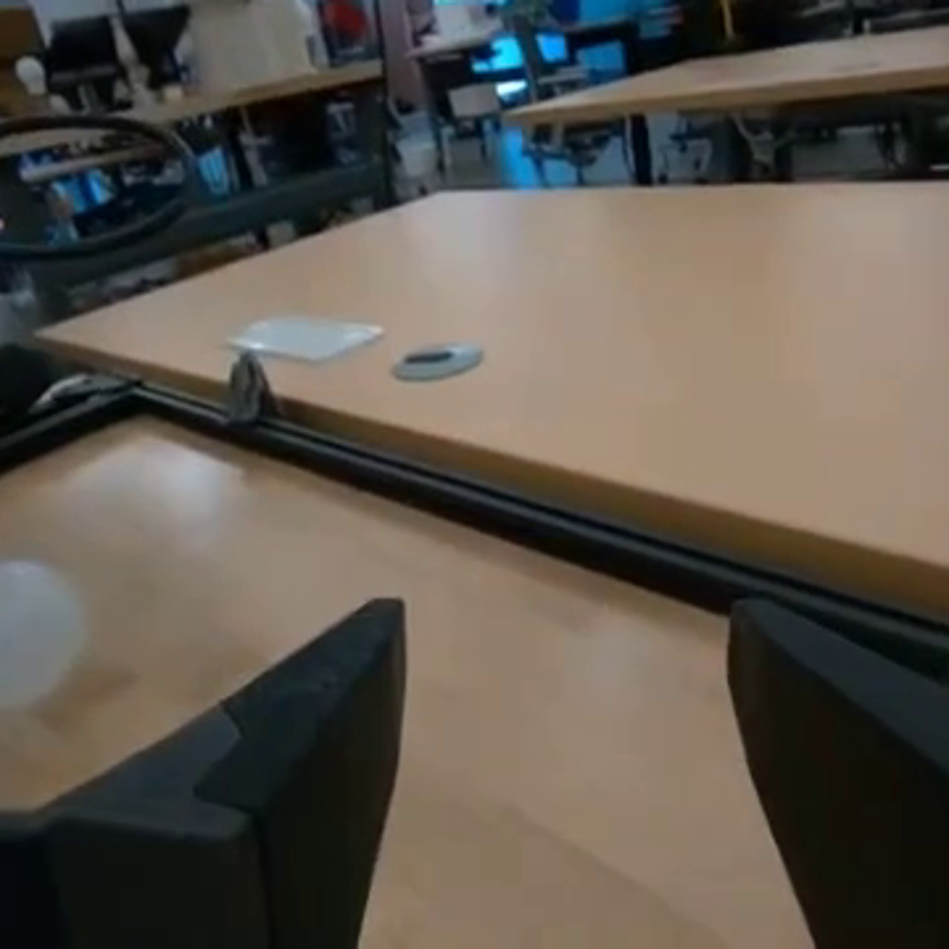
Prompt: When the gripper slides sideways to push the lightbulb, which side of the gripper leads, left or right, from the camera's view?
Response: left

Prompt: If I poke the lightbulb on its left side, will it slide toward the centre of the photo?
Response: yes

